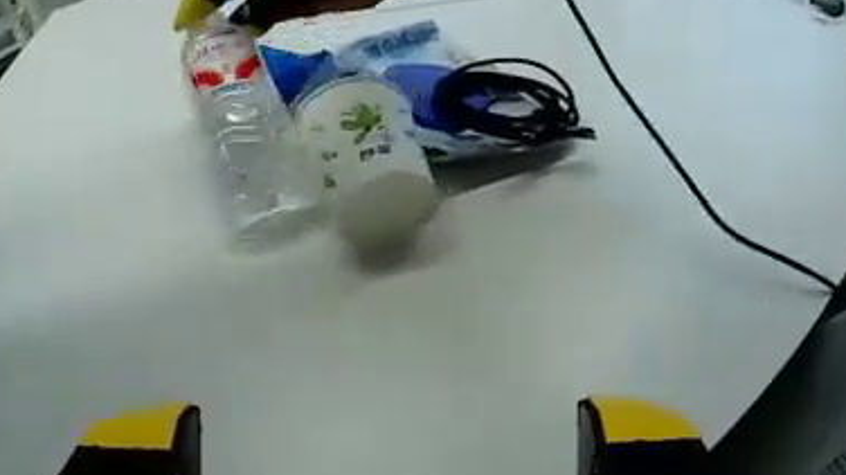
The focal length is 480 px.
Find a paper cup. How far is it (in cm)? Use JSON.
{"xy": [358, 133], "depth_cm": 24.5}
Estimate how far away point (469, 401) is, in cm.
18.7
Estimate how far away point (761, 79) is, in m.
0.459
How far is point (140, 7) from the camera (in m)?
0.717
